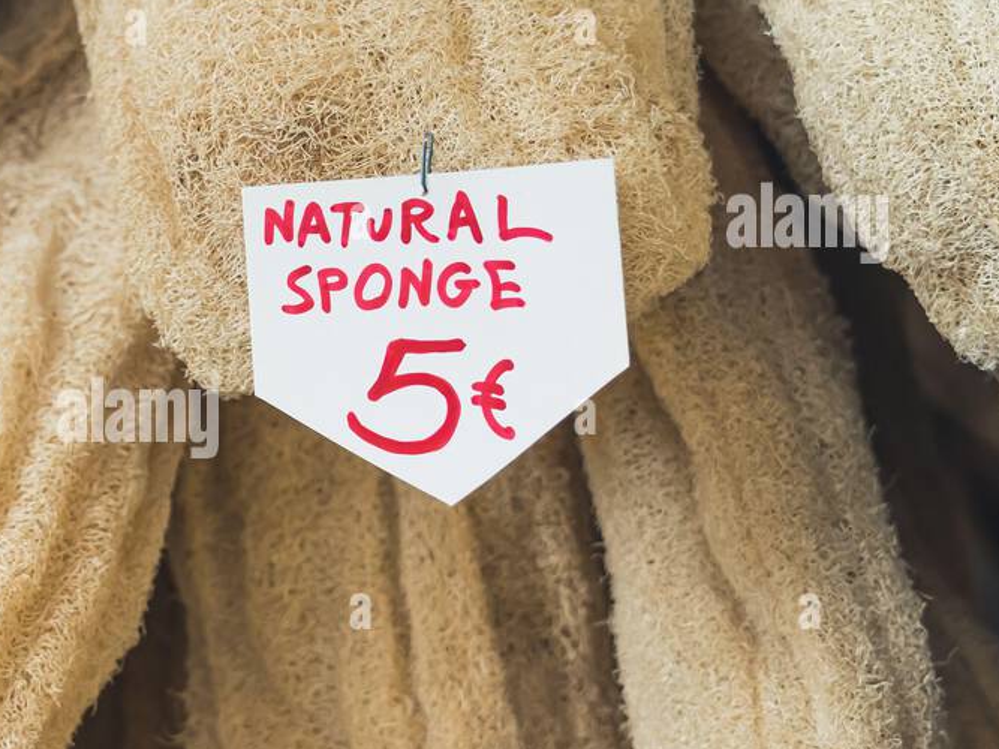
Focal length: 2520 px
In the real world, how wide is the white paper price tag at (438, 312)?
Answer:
From the image, the width of the white paper price tag at (438, 312) is estimated at 94 mm.
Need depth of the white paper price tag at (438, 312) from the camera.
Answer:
The z-distance from the camera to the white paper price tag at (438, 312) is 734 mm.
